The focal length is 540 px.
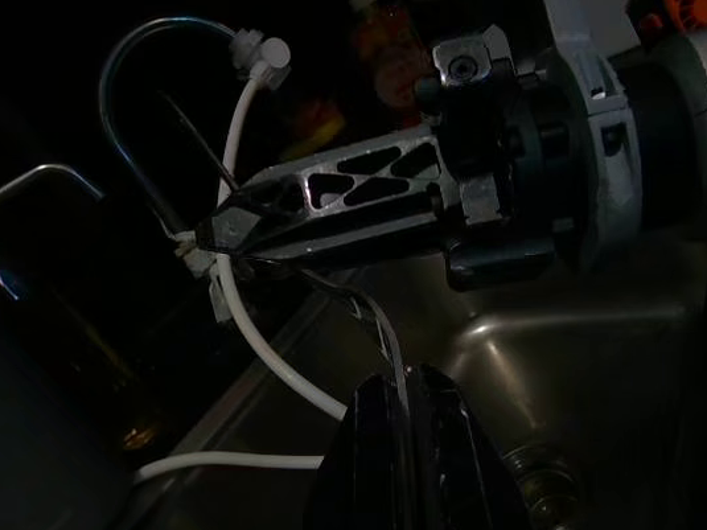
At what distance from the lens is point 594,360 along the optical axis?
1.857ft

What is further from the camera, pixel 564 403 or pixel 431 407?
pixel 564 403

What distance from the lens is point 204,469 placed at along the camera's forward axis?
0.45 meters

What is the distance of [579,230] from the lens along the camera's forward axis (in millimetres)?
142

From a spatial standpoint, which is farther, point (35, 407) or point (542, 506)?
point (542, 506)

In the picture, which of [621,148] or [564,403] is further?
[564,403]

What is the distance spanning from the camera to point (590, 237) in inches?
5.47

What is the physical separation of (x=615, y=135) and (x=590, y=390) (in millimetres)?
485

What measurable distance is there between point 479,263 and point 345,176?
0.04 m

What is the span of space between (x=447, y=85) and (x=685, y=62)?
6.0cm

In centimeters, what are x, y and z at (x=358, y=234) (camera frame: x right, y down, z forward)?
(0.2, -0.8, 14.9)

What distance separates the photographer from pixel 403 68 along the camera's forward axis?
67.3cm

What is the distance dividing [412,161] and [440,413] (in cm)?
8.0

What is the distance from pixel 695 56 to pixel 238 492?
44.4 centimetres

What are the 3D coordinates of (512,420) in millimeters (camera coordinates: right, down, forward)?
(170, 167, 563)

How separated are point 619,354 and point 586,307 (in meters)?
0.07

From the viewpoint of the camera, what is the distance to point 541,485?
0.49 metres

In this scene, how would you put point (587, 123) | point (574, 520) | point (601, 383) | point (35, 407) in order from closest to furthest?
1. point (587, 123)
2. point (35, 407)
3. point (574, 520)
4. point (601, 383)

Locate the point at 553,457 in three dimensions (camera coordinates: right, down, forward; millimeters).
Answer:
(195, 188, 511)

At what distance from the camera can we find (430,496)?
73 mm

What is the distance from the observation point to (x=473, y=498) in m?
0.07

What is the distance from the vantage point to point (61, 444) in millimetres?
370

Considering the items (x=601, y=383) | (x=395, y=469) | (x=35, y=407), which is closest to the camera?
(x=395, y=469)
